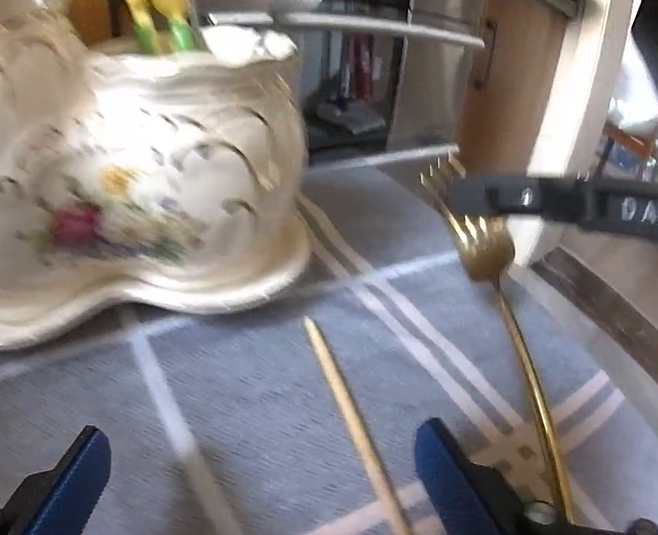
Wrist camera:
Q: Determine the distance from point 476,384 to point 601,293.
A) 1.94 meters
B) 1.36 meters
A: B
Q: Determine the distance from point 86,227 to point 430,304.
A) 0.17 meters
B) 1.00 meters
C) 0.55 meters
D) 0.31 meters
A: A
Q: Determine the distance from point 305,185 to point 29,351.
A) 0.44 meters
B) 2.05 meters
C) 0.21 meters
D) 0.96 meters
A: C
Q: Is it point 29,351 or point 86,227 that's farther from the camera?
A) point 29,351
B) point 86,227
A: A
